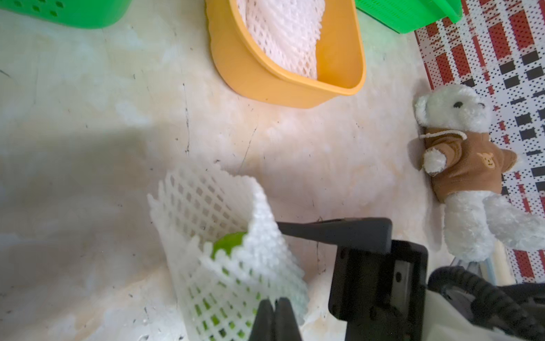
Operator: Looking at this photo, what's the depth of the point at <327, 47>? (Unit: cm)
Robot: about 28.6cm
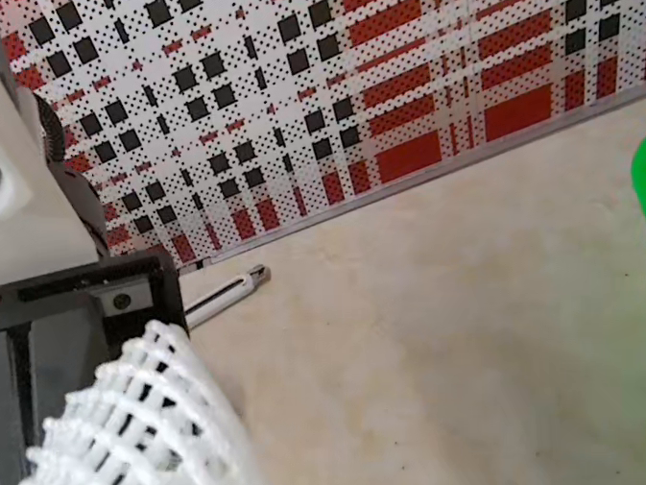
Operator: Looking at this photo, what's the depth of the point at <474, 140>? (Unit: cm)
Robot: about 81.0cm
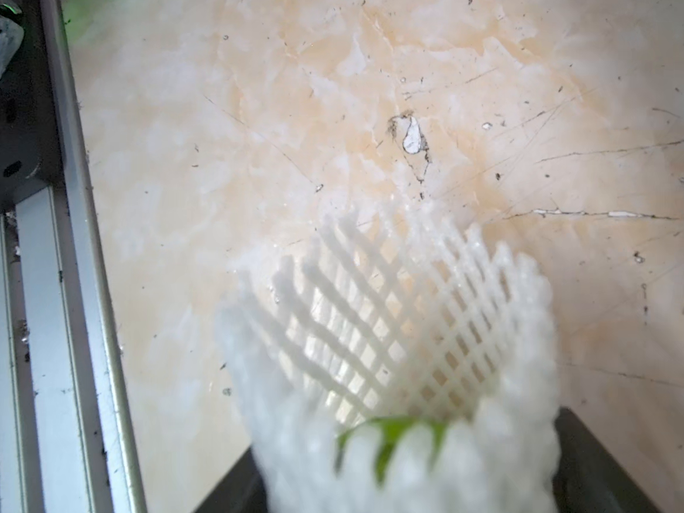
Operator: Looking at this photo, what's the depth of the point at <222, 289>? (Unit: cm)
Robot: about 19.0cm
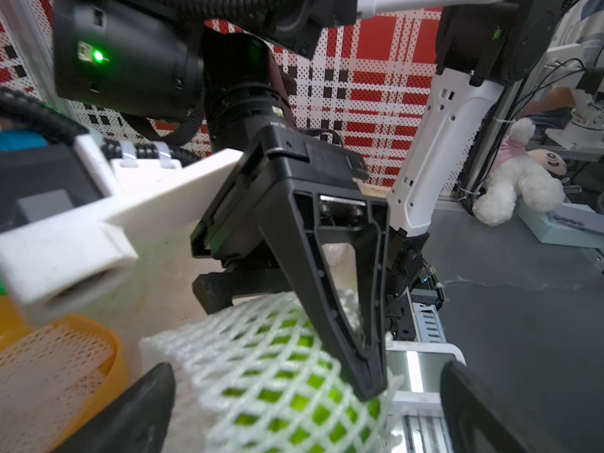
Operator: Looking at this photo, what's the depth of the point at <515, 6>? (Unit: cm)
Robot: about 24.0cm
